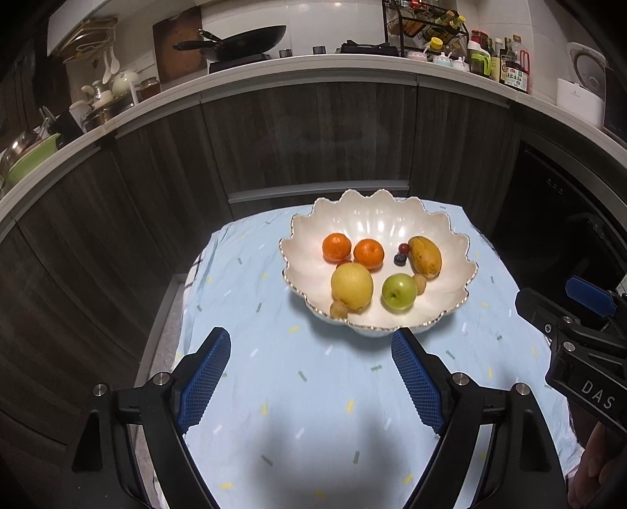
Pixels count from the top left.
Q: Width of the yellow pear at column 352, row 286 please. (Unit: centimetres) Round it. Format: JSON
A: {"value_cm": 6}
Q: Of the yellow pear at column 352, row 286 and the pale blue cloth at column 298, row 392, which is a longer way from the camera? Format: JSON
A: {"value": "yellow pear"}
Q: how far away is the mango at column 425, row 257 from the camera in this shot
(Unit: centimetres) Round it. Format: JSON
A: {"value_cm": 32}
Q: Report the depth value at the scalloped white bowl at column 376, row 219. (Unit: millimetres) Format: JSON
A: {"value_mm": 412}
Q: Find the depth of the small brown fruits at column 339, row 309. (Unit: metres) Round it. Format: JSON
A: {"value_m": 0.28}
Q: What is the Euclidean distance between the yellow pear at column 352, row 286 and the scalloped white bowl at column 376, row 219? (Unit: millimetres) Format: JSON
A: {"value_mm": 175}
